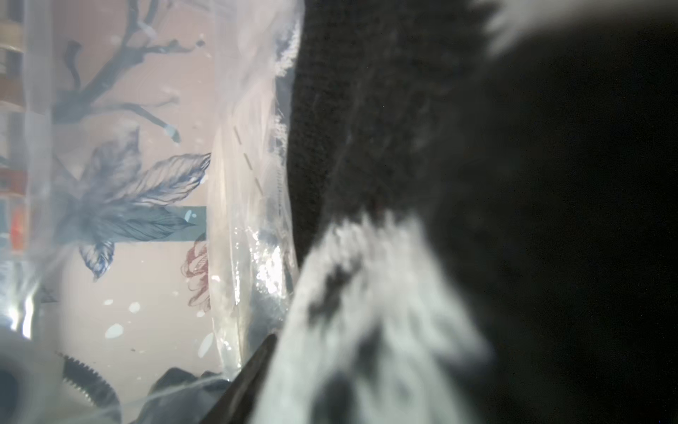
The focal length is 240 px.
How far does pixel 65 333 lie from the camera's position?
494 mm

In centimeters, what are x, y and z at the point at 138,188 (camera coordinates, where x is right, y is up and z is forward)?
(-43.7, 4.4, 51.9)

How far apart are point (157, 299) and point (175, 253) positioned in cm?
10.8

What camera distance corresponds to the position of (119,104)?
0.496m

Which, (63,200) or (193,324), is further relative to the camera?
(193,324)

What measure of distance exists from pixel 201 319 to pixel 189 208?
26.7cm

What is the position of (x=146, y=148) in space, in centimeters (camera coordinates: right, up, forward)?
(-42.4, 12.7, 52.5)

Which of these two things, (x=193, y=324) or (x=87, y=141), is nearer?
(x=87, y=141)

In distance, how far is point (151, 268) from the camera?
538 millimetres

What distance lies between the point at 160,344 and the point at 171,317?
0.212ft

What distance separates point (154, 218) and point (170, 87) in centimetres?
27.6

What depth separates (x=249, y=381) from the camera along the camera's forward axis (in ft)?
0.240

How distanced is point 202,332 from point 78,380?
0.228m

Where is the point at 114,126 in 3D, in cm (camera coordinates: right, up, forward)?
(-47.0, 16.4, 49.7)

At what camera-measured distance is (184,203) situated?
1.816 ft

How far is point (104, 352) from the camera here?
1.719ft

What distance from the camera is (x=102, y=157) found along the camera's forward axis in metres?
0.496

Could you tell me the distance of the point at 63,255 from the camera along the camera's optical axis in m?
0.479

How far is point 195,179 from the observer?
0.562m

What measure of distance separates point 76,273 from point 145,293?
0.125 meters
